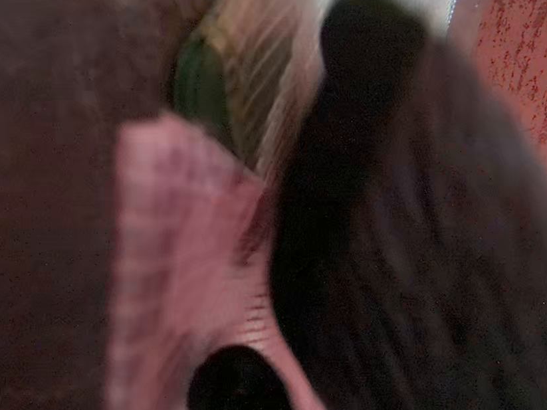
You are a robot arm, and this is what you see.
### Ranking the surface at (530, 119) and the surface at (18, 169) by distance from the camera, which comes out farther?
the surface at (530, 119)

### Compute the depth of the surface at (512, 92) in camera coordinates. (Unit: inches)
roughly 29.3 inches

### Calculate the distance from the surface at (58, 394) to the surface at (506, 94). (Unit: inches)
roughly 30.8 inches

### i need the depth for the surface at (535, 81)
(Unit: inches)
roughly 29.1 inches

